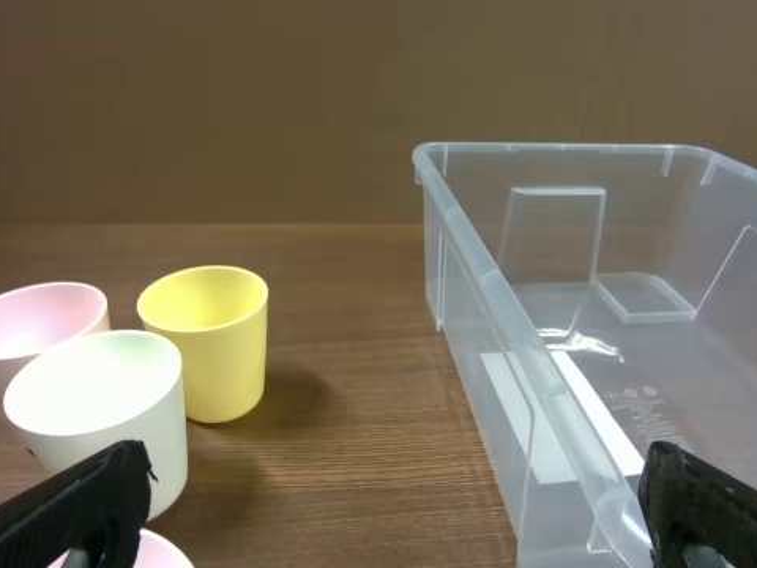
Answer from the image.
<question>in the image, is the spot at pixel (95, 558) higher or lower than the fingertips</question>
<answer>lower</answer>
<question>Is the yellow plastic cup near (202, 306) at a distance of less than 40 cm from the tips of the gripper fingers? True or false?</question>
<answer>true</answer>
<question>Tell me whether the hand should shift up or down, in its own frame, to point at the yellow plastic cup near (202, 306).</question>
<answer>down</answer>
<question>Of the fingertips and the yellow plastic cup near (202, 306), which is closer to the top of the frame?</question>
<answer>the yellow plastic cup near (202, 306)</answer>
